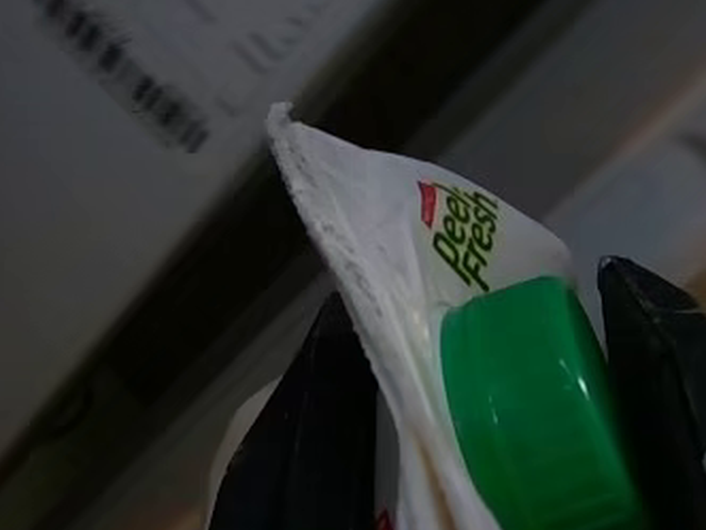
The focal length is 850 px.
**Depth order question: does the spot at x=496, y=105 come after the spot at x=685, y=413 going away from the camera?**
yep

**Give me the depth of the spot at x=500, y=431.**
Seen from the camera, the spot at x=500, y=431 lies at a depth of 8 cm.

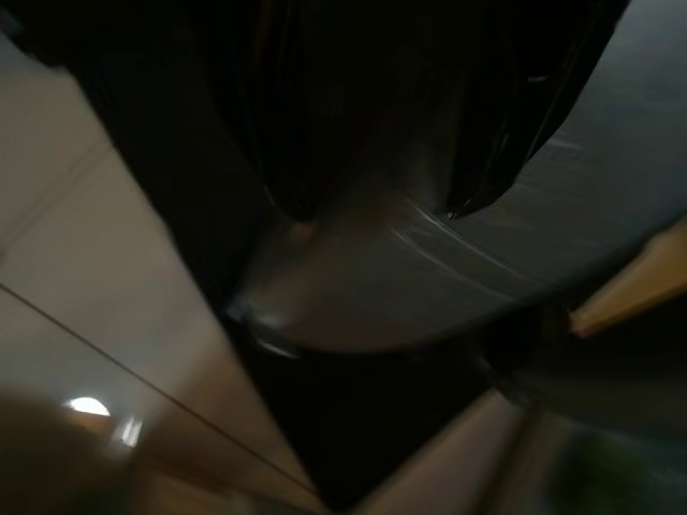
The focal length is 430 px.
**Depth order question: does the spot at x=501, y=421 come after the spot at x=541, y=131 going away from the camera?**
yep

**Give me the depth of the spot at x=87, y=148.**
Seen from the camera, the spot at x=87, y=148 lies at a depth of 60 cm.

